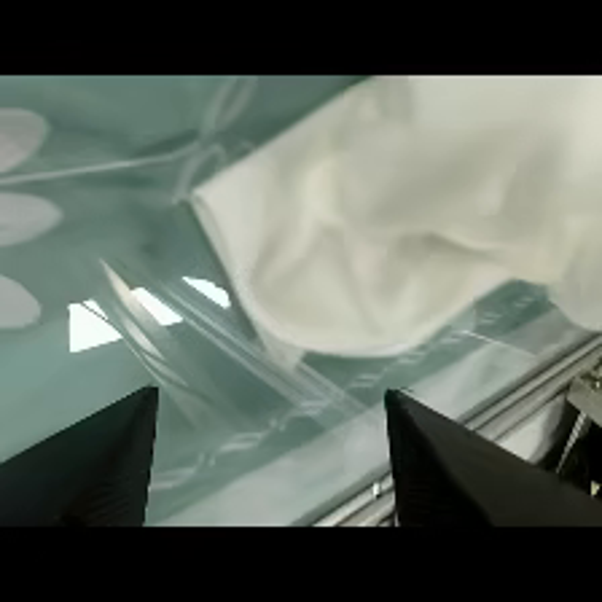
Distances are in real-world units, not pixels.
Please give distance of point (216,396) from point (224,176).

roughly 8.2 cm

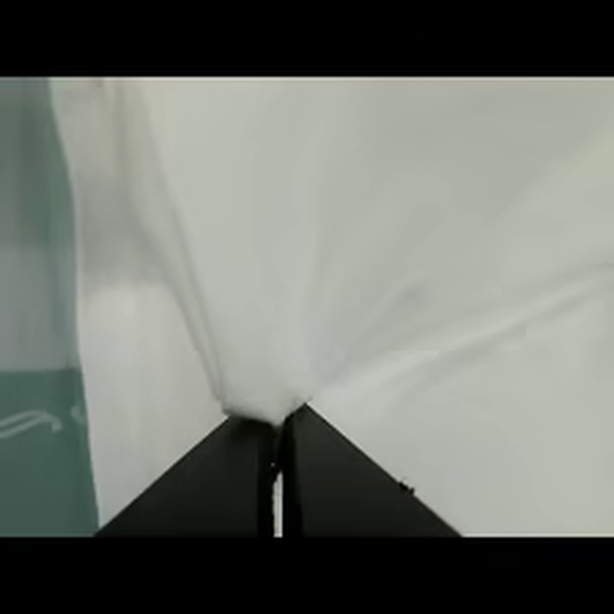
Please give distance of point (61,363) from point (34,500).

roughly 4.7 cm

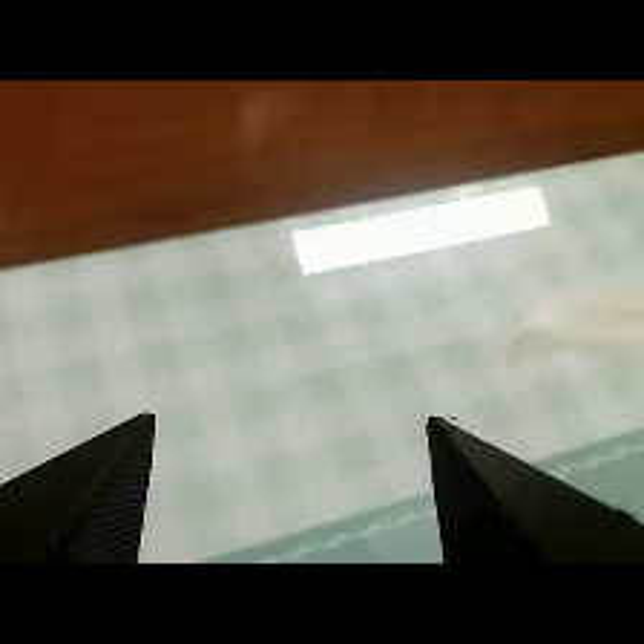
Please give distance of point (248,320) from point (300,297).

roughly 6.5 cm

